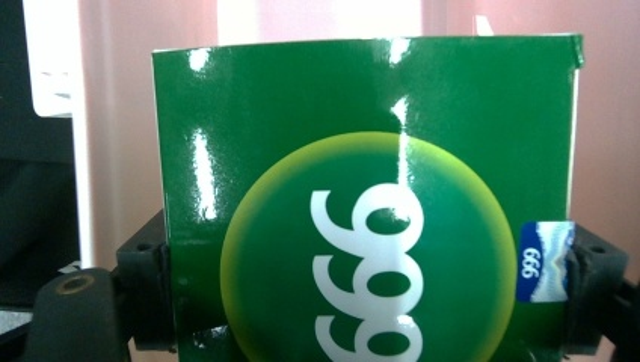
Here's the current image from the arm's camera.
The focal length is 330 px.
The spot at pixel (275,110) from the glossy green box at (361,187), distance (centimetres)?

2.2 cm

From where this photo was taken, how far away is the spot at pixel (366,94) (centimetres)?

6.1 cm

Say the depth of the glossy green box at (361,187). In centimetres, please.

6.4 cm

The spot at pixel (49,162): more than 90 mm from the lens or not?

yes

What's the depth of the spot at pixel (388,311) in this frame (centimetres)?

6.8 cm

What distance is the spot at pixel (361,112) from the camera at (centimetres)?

6.2 cm

